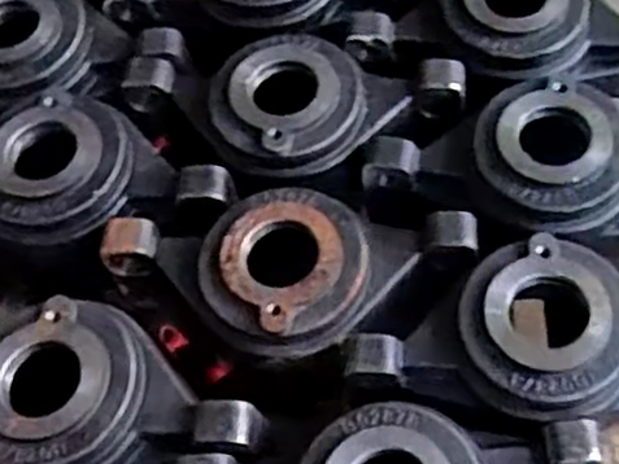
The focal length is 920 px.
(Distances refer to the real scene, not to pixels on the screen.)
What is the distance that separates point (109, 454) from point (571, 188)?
30.3cm

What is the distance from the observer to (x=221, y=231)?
54.7 centimetres

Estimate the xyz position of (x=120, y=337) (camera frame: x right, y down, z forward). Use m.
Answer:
(-0.106, 0.060, 0.527)

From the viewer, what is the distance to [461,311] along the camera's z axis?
0.502m

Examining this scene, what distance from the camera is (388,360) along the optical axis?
0.505 meters

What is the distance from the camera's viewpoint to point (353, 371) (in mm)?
502

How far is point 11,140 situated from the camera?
1.966 feet

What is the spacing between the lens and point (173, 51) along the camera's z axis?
2.116ft

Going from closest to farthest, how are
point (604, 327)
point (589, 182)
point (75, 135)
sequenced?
point (604, 327)
point (589, 182)
point (75, 135)

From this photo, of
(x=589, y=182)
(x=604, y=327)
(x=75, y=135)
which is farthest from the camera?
(x=75, y=135)

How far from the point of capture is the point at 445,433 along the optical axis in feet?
1.554

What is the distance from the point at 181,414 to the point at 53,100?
0.753ft

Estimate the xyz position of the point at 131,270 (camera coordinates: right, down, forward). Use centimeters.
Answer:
(-10.8, 2.4, 57.5)

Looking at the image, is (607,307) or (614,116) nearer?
(607,307)

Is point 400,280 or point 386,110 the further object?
point 386,110

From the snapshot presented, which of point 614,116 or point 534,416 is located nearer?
point 534,416

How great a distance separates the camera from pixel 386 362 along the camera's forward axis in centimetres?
50.3

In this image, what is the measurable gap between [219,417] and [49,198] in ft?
0.600

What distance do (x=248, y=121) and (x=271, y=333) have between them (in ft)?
0.476

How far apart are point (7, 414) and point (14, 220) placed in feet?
0.417

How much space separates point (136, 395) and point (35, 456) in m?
0.060

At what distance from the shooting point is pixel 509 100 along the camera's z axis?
0.561m

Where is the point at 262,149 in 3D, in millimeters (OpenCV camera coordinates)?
(-28, -51, 577)
